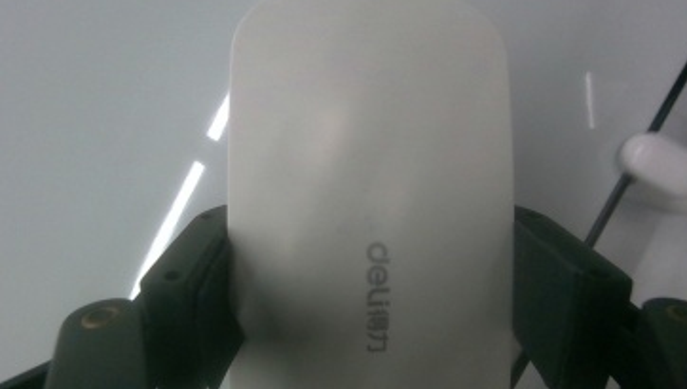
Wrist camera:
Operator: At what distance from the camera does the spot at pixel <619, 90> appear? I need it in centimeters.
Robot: 12 centimeters
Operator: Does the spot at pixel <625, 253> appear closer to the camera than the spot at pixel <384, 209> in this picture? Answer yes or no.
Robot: No
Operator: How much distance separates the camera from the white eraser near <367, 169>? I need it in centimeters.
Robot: 8 centimeters
